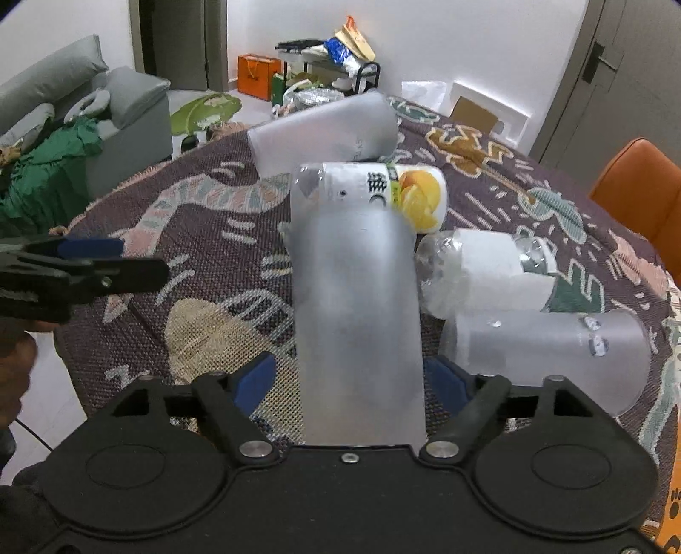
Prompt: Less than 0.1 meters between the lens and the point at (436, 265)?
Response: Nope.

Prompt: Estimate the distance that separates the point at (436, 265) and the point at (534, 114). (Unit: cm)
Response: 154.6 centimeters.

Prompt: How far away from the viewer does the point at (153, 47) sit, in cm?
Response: 198.7 centimeters.

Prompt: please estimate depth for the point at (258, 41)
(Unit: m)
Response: 1.861 meters.

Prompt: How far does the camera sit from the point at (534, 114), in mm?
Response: 1214 millimeters.

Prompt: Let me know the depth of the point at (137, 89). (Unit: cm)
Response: 101.2 centimeters.

